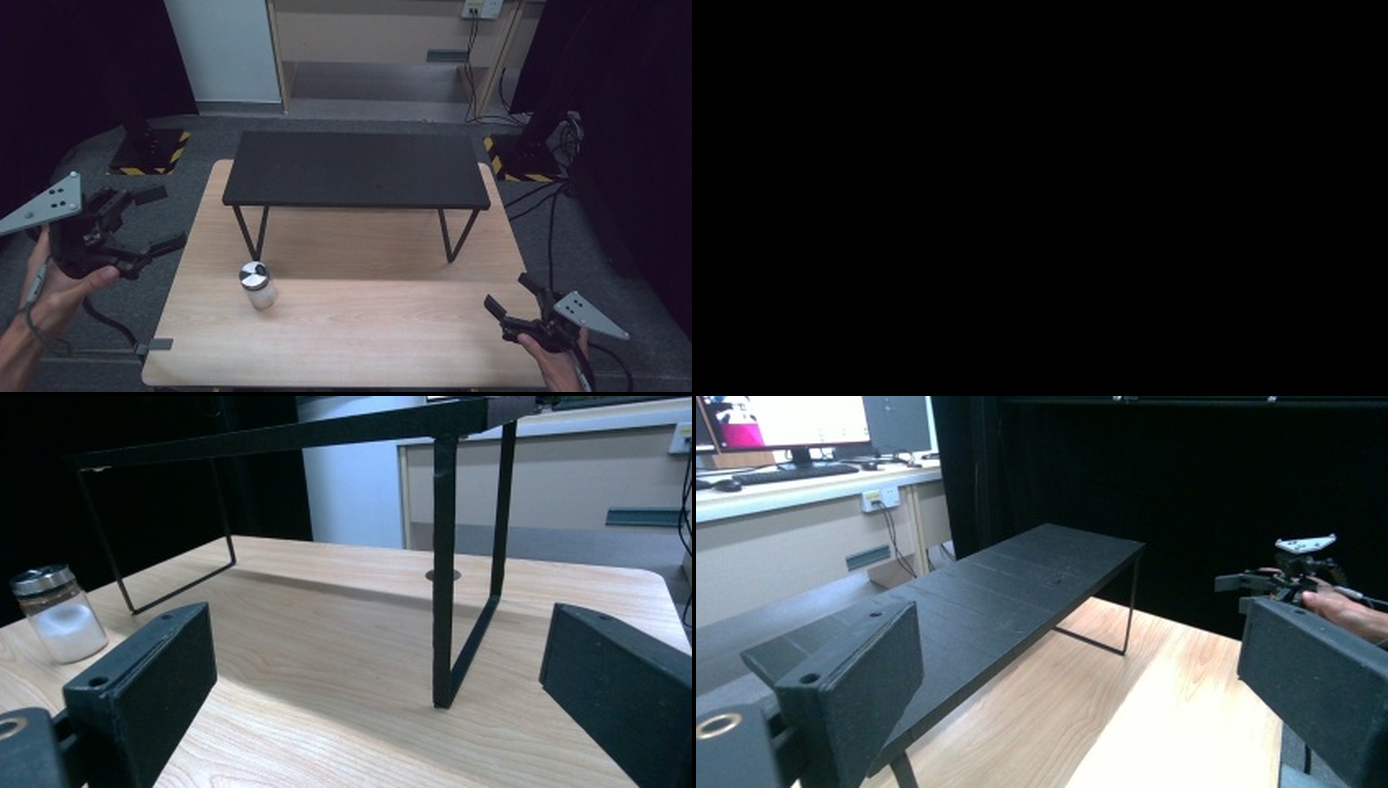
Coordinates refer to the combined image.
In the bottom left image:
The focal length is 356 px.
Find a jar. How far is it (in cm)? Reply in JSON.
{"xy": [61, 613], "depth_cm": 37.7}
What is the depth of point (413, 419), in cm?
21.0
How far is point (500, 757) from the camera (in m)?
0.242
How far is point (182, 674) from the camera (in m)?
0.080
